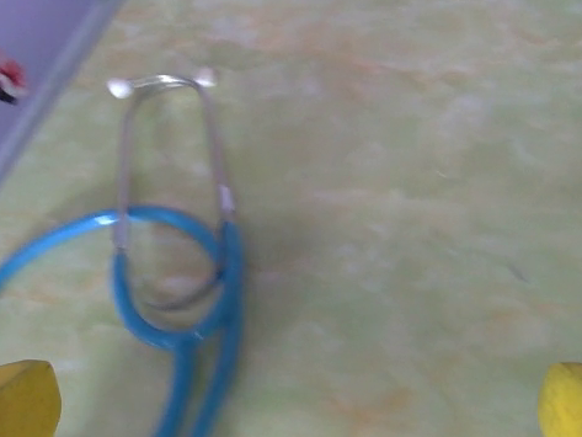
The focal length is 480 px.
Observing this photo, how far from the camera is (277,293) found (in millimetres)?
238

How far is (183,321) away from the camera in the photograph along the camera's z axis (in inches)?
9.12

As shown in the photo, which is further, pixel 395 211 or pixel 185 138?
pixel 185 138

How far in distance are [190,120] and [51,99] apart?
0.153m

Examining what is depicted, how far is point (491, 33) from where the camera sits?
0.301m

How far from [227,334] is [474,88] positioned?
0.197 m

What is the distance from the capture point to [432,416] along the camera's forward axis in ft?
0.653

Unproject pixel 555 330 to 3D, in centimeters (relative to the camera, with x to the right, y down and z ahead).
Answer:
(11.3, 4.8, 20.7)

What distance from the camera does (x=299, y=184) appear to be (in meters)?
0.269

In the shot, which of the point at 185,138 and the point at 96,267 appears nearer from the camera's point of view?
the point at 96,267

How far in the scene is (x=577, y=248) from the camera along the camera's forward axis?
0.732 feet

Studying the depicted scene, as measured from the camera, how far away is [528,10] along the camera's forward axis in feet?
1.004

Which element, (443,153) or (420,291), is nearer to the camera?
(420,291)

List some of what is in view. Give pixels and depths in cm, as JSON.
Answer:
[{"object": "blue stethoscope", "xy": [231, 266], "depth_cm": 23.6}]

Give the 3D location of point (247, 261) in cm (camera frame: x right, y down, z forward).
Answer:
(-2.2, 2.2, 25.0)

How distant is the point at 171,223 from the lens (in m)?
0.262

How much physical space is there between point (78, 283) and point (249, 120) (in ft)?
0.448
